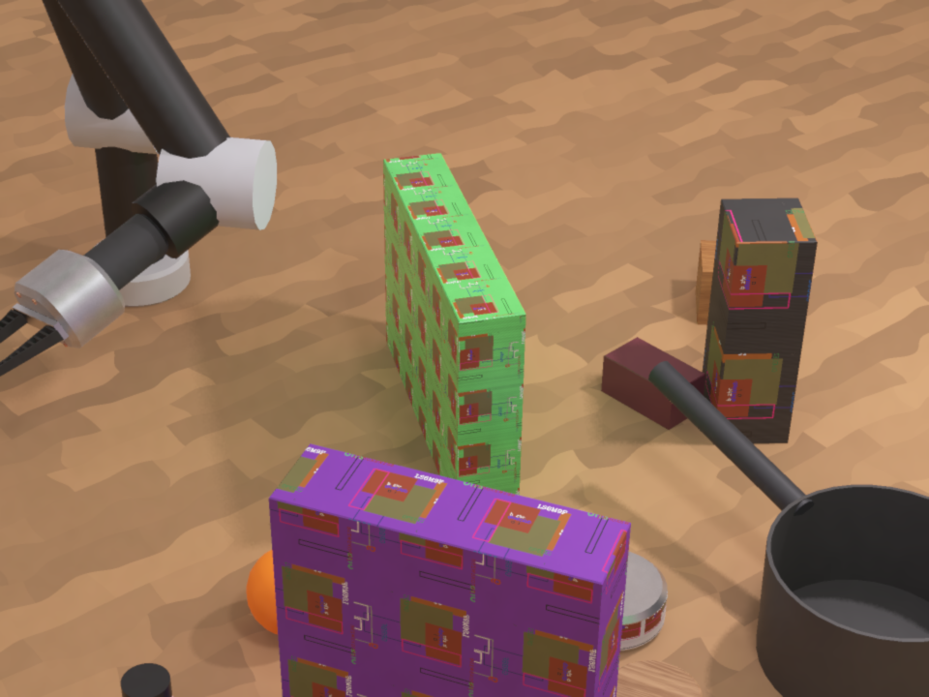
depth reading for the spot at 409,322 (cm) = 147
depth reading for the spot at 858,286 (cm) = 170
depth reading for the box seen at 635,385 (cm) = 150
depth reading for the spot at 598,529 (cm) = 97
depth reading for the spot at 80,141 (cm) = 157
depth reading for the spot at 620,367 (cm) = 151
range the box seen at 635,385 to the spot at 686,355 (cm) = 11
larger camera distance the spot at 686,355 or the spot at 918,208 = spot at 918,208
